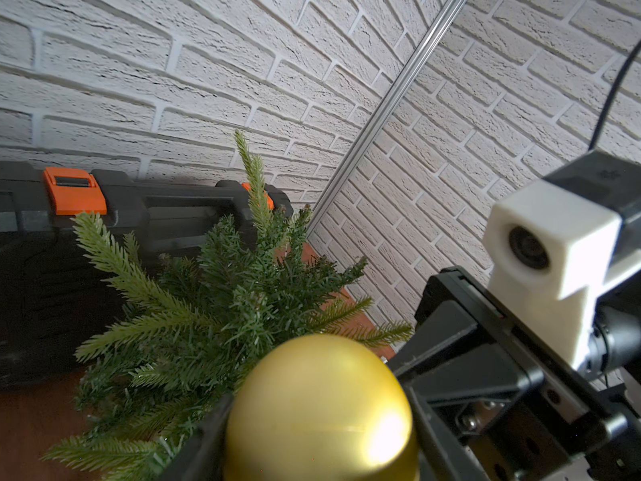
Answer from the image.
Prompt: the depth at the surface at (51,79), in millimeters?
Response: around 317 mm

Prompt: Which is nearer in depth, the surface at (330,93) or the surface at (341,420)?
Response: the surface at (341,420)

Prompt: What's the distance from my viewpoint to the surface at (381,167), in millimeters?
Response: around 858 mm

